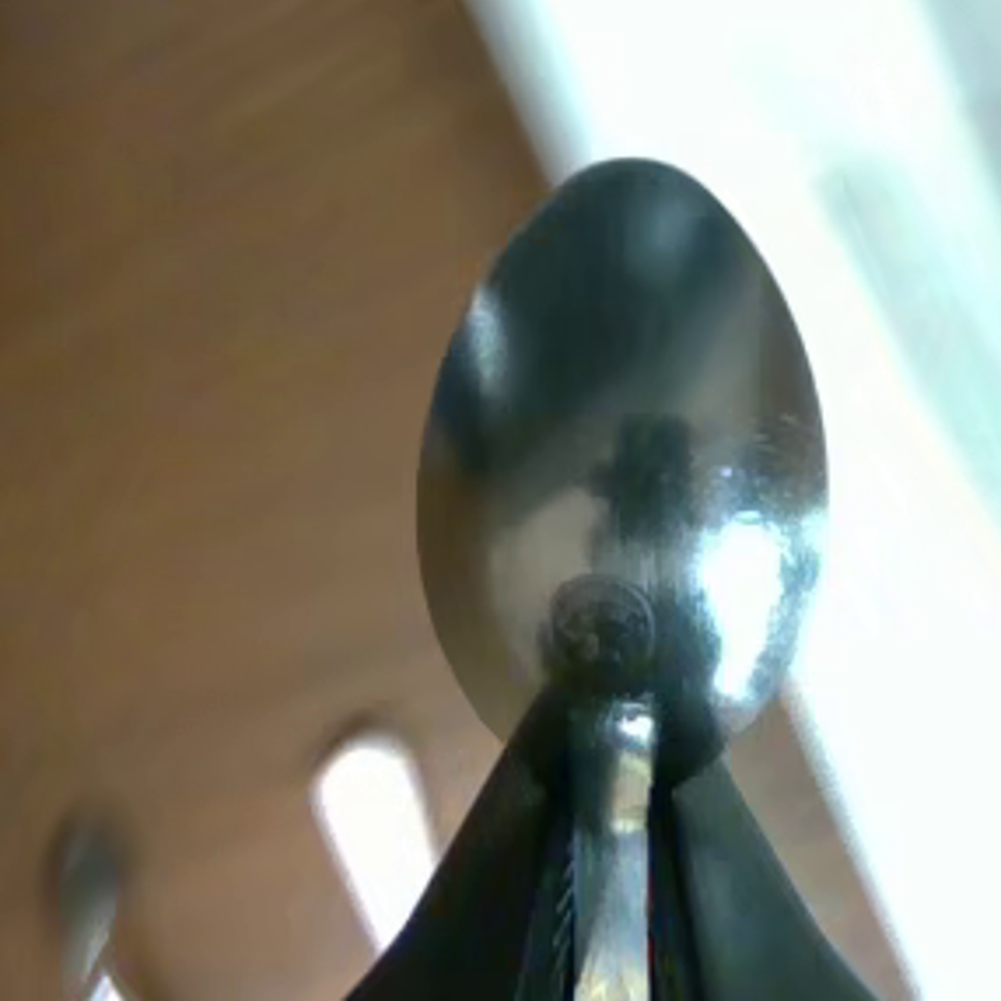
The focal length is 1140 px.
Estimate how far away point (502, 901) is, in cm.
6.3
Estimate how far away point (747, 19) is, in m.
0.26
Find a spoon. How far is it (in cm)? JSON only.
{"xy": [624, 477], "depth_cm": 7.8}
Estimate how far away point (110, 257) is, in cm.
30.7
